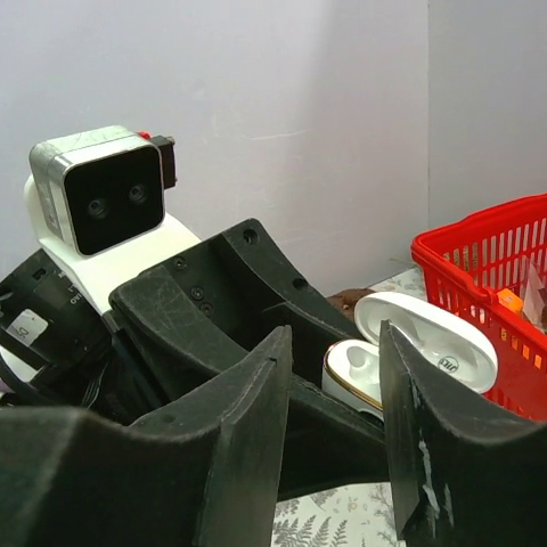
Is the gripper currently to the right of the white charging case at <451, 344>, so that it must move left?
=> No
